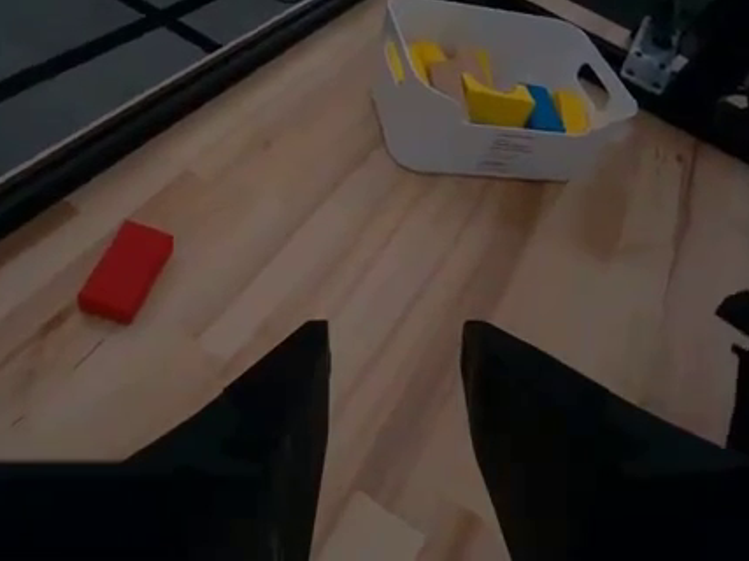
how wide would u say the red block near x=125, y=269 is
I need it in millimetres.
Around 34 millimetres.
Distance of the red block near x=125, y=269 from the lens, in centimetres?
Around 32.9 centimetres.
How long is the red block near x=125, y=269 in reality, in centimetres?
Around 6.2 centimetres.
